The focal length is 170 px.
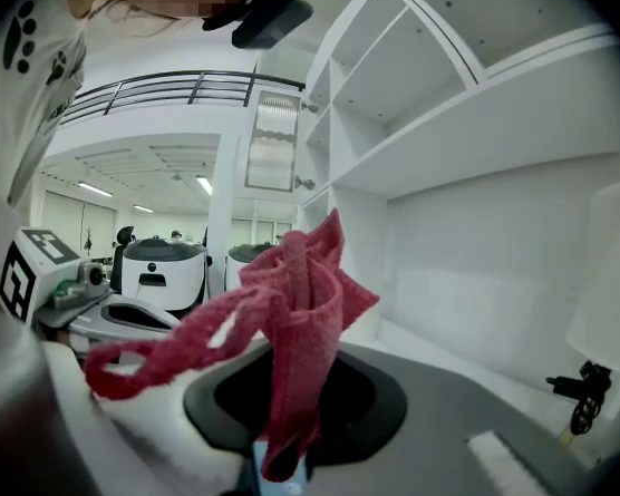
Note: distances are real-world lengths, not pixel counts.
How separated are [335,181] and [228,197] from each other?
5.234 feet

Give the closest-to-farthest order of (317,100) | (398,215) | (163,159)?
(398,215) → (317,100) → (163,159)

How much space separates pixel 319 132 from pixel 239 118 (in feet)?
5.524

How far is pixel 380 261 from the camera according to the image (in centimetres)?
53.3

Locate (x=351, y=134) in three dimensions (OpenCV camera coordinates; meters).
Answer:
(0.138, -0.371, 0.493)

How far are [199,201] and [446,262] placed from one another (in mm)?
4550

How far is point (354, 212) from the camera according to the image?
0.494m

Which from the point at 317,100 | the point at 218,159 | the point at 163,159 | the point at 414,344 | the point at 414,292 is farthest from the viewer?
the point at 163,159

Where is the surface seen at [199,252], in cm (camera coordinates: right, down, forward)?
(-72.1, 2.3, 97.6)

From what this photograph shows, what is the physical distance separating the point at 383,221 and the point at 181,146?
3144 mm

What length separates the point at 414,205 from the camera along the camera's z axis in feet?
1.561

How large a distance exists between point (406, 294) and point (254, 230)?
159.23 inches

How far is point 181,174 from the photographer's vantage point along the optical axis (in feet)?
8.947

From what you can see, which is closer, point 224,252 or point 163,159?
point 224,252

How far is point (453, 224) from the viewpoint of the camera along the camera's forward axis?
0.360 m

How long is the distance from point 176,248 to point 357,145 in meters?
1.006

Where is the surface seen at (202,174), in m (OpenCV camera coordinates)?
(-2.106, -1.487, 2.863)

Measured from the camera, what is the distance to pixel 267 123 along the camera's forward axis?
2.204 ft

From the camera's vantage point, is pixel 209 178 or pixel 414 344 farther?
pixel 209 178

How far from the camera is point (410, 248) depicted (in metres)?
0.488

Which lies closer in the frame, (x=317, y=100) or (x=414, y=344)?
(x=414, y=344)

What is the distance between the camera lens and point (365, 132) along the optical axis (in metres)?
0.511

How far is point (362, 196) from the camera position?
0.503 m
